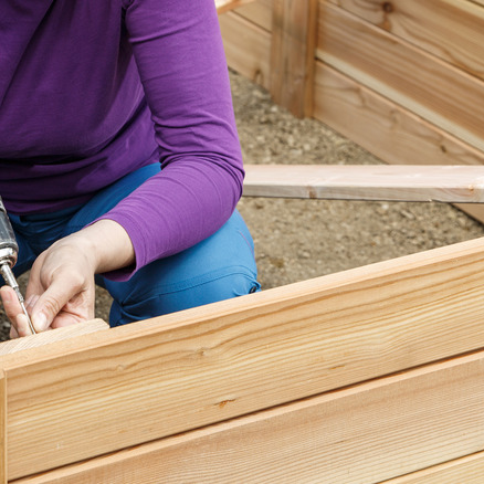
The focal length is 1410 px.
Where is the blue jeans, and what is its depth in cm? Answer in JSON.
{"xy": [132, 296], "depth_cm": 161.0}
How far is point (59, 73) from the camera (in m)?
1.573
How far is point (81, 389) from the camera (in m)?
1.199
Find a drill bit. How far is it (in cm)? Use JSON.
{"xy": [17, 290], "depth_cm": 134.6}
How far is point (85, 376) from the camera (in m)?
1.195
